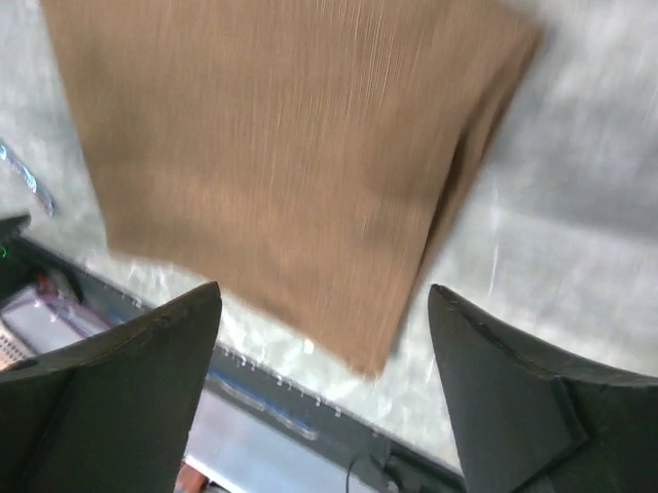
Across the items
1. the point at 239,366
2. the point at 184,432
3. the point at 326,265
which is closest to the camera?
the point at 184,432

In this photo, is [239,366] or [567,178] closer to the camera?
[567,178]

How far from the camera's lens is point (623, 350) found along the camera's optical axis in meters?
0.188

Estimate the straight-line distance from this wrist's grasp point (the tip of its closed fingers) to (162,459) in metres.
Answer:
0.071

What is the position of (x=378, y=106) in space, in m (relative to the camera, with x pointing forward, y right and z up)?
(0.173, 0.018, 0.059)

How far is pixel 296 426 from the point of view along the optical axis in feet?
1.357

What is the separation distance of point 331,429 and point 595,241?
308mm

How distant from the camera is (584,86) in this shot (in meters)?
0.135

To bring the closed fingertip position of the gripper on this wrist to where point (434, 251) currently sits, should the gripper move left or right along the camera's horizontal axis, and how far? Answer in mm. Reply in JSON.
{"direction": "right", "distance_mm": 54}

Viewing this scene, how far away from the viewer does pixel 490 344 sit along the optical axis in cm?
9.0

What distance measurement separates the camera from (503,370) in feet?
0.274

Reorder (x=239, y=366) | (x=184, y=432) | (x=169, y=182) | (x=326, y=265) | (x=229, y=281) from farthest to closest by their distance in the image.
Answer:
(x=239, y=366) > (x=229, y=281) > (x=169, y=182) > (x=326, y=265) > (x=184, y=432)

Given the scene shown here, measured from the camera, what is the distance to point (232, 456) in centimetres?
61.9

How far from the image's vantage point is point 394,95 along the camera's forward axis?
0.167 meters

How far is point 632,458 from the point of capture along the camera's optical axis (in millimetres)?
52

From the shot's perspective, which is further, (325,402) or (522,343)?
(325,402)

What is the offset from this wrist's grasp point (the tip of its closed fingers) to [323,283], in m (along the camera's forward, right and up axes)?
(0.109, -0.004, -0.007)

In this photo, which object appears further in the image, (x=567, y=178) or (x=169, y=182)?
(x=169, y=182)

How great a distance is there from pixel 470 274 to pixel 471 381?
107 millimetres

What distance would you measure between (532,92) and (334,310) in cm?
17.5

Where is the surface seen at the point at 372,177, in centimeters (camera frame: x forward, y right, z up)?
(19.5, 1.7, 3.2)

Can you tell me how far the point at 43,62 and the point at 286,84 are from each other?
192 millimetres

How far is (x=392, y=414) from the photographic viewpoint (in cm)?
32.2

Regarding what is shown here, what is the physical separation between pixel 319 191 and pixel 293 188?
1.6 centimetres

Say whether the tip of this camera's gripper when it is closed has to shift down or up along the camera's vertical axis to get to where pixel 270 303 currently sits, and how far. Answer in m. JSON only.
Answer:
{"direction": "down", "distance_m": 0.026}

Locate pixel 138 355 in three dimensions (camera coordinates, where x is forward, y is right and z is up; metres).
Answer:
(0.091, -0.045, -0.025)

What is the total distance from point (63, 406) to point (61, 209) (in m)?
0.395
